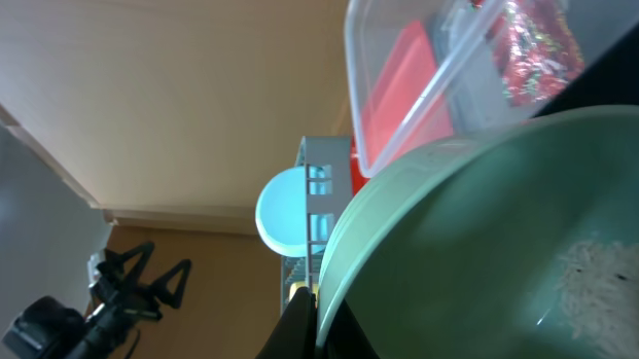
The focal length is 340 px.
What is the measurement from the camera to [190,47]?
614mm

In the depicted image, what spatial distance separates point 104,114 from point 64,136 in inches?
6.73

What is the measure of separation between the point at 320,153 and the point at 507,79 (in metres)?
0.402

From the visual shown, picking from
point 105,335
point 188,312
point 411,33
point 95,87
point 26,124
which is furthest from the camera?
point 188,312

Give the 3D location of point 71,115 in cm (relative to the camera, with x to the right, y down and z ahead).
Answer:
(-58.0, -14.9, 77.1)

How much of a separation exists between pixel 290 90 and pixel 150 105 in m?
0.323

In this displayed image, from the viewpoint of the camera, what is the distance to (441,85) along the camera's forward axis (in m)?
0.170

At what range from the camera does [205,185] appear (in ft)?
3.567

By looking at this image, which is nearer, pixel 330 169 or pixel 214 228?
pixel 330 169

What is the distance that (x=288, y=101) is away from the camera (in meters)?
0.750

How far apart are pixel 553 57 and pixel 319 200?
1.368 feet

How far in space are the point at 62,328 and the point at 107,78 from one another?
47.4 cm

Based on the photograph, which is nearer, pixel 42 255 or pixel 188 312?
pixel 188 312

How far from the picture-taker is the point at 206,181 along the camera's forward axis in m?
1.067

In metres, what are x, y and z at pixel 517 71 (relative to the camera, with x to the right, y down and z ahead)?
(0.137, -0.075, 0.230)

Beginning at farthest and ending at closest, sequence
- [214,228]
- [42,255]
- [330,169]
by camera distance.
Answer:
1. [42,255]
2. [214,228]
3. [330,169]

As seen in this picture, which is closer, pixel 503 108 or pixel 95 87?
pixel 503 108

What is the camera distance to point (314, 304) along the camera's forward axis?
8.8 cm

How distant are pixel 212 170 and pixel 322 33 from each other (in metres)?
0.572

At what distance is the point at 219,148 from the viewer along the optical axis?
0.903 metres

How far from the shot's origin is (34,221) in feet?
4.947

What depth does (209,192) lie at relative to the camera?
3.715 ft

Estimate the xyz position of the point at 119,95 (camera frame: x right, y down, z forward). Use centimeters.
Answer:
(-43.3, -18.3, 71.7)
